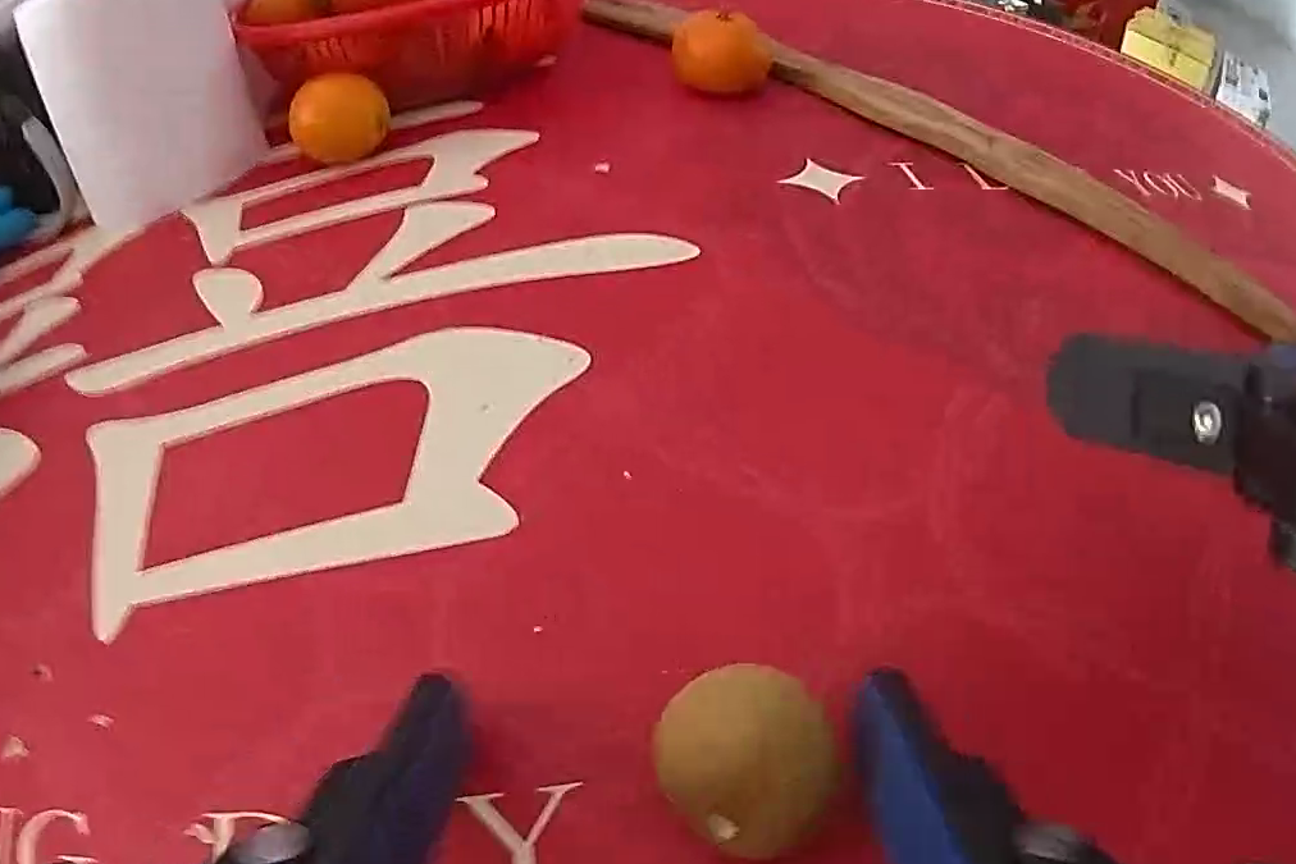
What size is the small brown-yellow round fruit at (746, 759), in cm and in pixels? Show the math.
True size ≈ 2.5 cm
Opposite edges: (685, 821), (813, 693)
Size in the image = sqrt((813 - 685)^2 + (821 - 693)^2) = 181 px
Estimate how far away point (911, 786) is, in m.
0.09
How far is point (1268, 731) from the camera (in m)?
0.12
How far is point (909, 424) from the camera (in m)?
0.17
